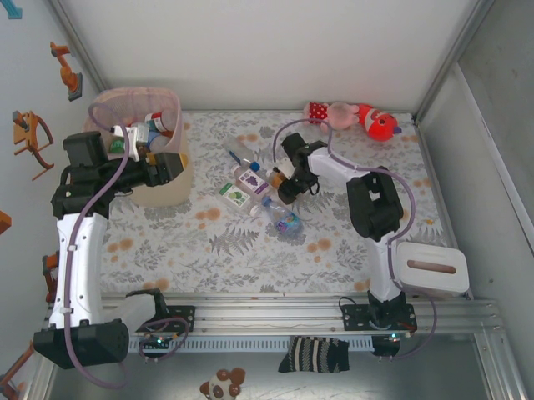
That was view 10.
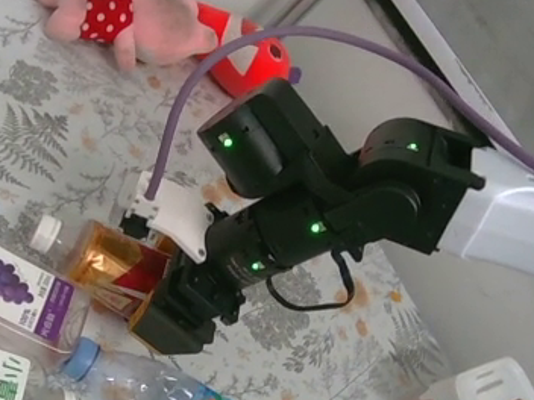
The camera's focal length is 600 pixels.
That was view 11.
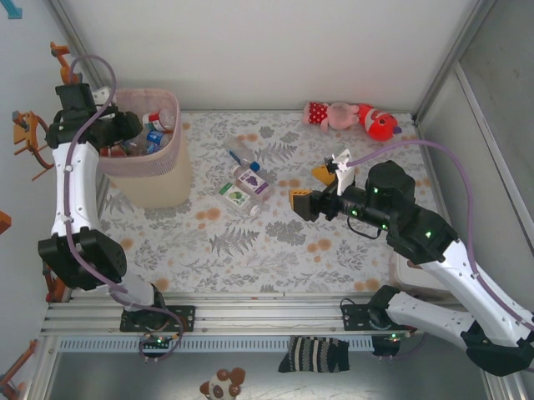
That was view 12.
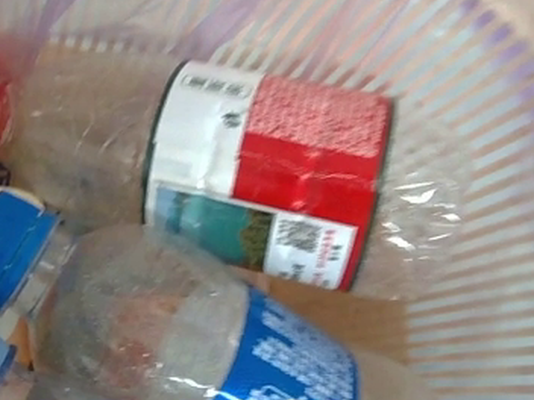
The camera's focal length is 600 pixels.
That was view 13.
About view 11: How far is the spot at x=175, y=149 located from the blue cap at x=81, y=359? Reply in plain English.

Estimated: 0.325 metres.

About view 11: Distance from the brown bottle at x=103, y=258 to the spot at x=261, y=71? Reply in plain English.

Roughly 0.394 metres.

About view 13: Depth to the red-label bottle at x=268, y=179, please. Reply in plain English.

Approximately 0.176 metres.

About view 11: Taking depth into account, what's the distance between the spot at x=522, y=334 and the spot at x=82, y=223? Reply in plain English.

Just about 0.677 metres.

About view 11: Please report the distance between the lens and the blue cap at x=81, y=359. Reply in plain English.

The depth is 0.425 metres.

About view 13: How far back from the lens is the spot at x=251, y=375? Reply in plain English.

0.152 metres, roughly.

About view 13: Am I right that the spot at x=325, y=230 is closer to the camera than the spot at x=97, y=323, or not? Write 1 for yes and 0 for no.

0

